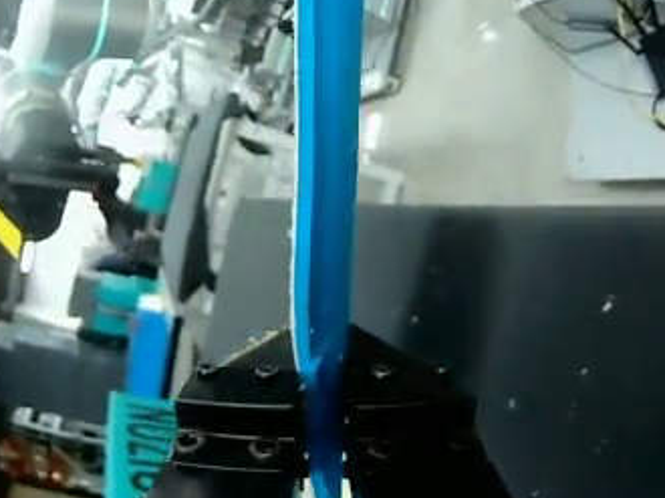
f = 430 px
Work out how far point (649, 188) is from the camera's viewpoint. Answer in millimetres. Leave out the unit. 706
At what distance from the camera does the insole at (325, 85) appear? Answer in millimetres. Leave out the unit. 63
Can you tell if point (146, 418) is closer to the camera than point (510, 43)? Yep
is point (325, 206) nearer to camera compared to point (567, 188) Yep
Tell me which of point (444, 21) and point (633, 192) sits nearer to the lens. point (633, 192)
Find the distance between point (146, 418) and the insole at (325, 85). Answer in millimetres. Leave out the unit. 717
